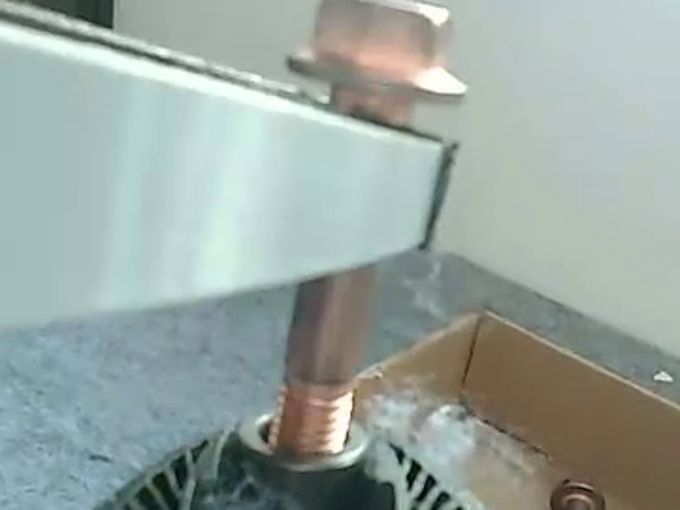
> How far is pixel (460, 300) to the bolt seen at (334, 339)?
~0.404 m
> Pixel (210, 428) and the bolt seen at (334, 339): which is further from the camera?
pixel (210, 428)
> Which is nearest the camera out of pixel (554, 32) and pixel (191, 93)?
pixel (191, 93)
